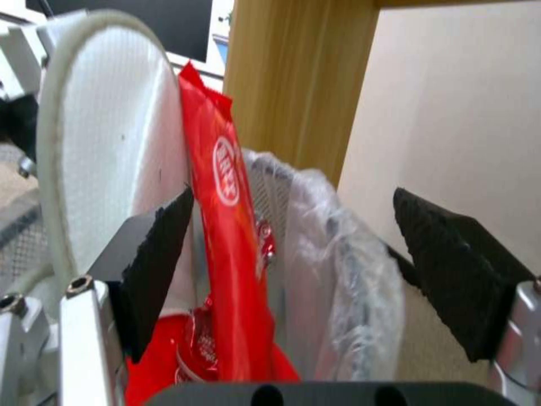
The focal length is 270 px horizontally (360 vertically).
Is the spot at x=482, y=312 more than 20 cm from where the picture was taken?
No.
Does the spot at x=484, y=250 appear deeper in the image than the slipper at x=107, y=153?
No.
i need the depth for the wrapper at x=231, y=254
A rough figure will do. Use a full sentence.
The range from the camera to the wrapper at x=231, y=254 is 16 cm.
